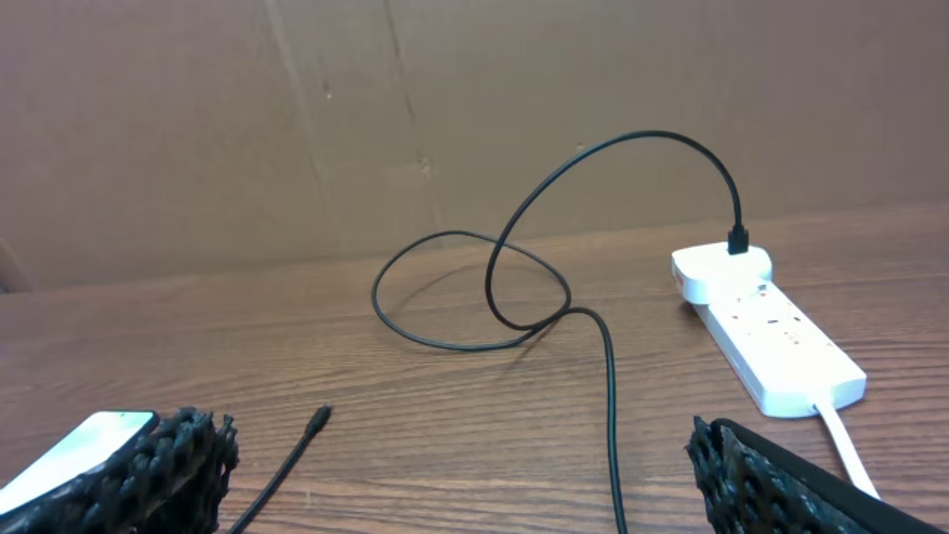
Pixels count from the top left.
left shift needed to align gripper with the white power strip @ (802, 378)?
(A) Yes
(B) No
(B) No
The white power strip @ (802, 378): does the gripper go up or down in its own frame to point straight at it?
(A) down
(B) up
(A) down
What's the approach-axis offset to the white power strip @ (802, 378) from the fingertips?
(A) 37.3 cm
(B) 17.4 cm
(B) 17.4 cm
